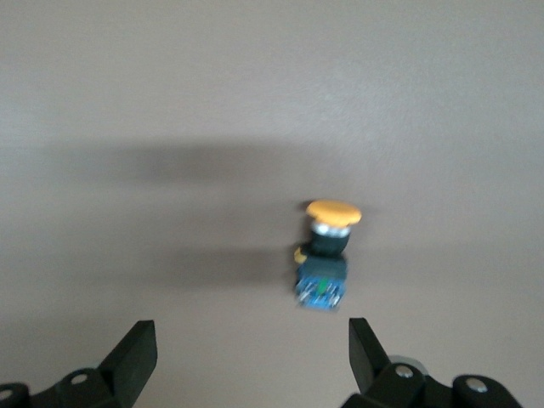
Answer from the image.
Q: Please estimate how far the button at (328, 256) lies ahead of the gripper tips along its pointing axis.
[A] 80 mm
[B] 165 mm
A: A
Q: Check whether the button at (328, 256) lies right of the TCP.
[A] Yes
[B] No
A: A
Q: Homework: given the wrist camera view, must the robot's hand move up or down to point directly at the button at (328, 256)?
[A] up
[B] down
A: A
